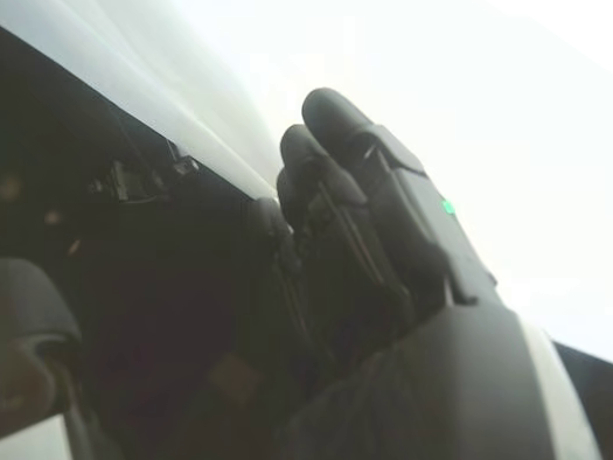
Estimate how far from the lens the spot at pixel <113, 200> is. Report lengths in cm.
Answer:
About 40.7 cm.
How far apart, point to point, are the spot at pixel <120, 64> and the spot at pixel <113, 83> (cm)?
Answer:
About 2.0 cm.
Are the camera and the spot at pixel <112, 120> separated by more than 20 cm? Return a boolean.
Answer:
True
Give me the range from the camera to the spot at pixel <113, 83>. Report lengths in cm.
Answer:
About 38.5 cm.
